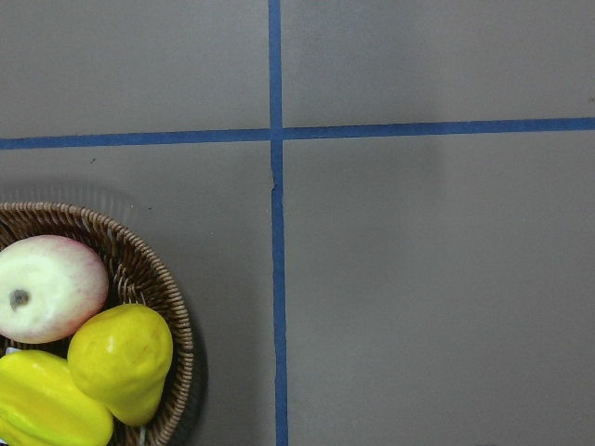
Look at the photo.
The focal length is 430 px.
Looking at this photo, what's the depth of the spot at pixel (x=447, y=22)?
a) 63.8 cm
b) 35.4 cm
b
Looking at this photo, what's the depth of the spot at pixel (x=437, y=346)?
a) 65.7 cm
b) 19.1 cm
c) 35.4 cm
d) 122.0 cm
c
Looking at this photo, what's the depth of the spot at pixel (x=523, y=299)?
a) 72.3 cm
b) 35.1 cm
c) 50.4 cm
b
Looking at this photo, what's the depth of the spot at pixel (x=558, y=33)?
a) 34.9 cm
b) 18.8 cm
a
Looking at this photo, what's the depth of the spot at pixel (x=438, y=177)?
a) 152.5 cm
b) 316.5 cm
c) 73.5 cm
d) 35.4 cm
d
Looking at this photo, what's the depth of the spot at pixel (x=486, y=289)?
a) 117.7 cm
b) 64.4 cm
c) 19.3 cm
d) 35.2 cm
d
